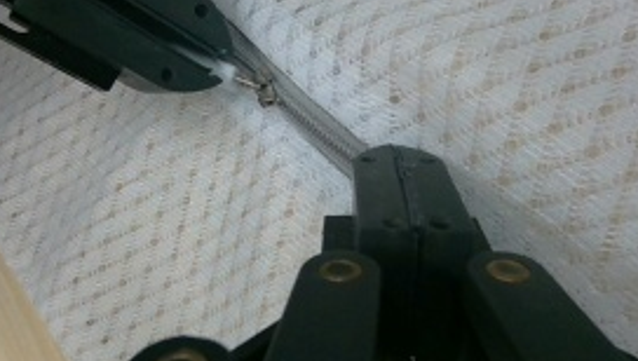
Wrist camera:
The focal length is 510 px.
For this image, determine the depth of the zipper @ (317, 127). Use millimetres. It's 121 millimetres away.
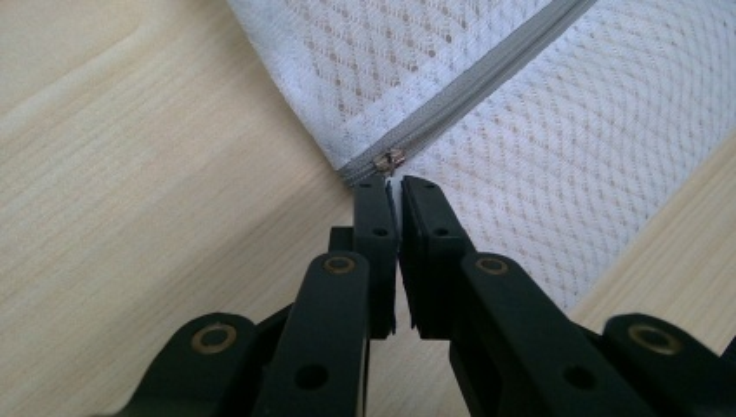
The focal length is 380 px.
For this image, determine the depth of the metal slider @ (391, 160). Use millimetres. It's 120 millimetres away.
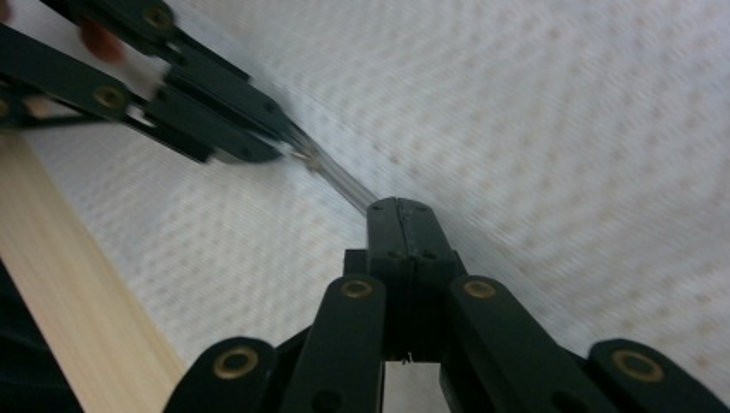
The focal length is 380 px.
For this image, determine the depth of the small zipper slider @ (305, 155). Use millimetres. It's 131 millimetres away.
